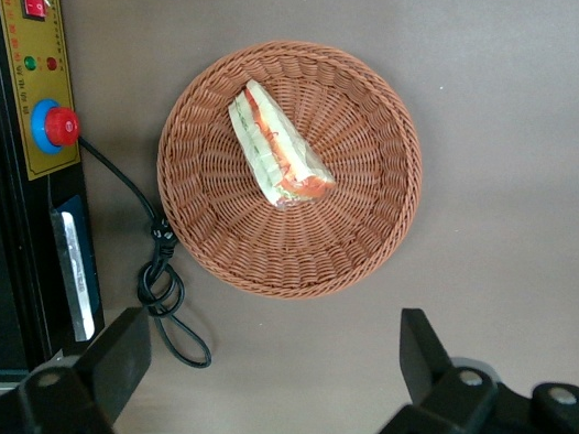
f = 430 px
1. Side of the sandwich with respect to the end effector: left or right?
left
2. Does the red button lie on the left-hand or right-hand side of the gripper?
left
3. For alignment with the red button, how much vertical motion in the tool frame does the gripper need? [centimeters] Round it.
up: 6
4. How far away along the pointing direction is the red button from the gripper fingertips? [centimeters] Round it.
29
